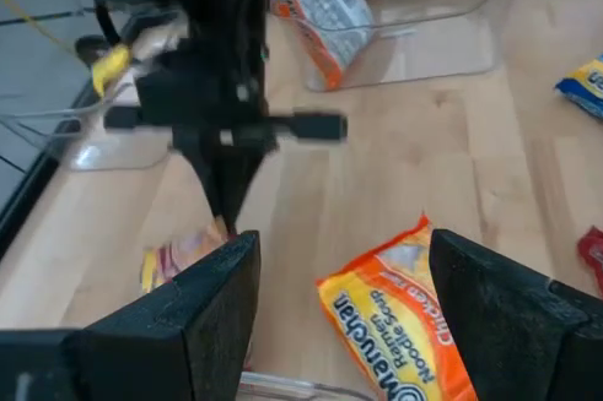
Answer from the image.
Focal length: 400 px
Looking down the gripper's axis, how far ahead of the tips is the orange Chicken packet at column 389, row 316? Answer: The gripper's remaining advance to be level with the orange Chicken packet at column 389, row 316 is 5.1in.
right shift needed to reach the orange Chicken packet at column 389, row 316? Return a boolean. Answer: true
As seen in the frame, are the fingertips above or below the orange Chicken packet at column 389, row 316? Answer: In the frame, the fingertips are above the orange Chicken packet at column 389, row 316.
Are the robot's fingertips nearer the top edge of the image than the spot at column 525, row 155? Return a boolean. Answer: False.
